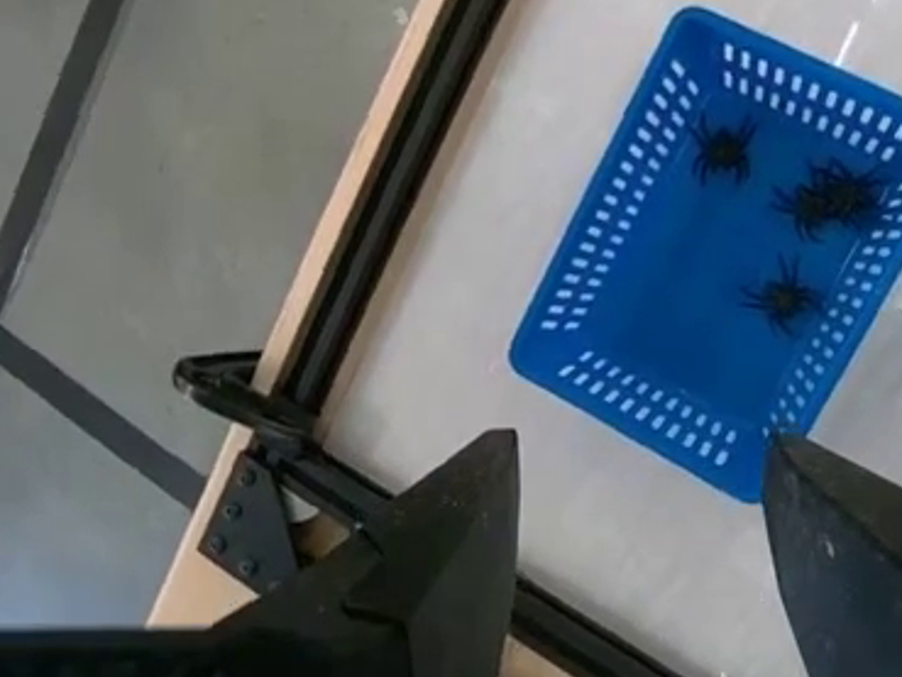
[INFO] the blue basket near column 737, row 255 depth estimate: 33.8 centimeters.
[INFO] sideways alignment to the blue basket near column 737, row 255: Right by 5.9 centimeters.
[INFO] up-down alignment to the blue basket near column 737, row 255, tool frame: Down by 3.1 centimeters.
